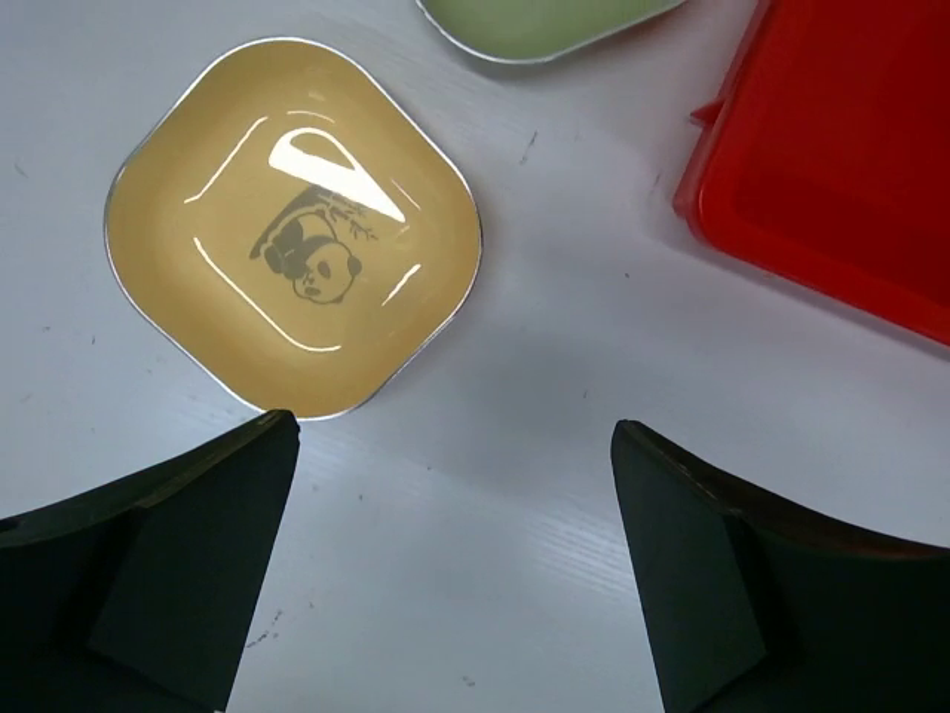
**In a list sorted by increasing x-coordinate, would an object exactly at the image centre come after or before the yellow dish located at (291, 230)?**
After

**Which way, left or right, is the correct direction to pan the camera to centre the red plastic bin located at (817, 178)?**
Right

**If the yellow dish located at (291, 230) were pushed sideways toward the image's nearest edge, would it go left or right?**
Left

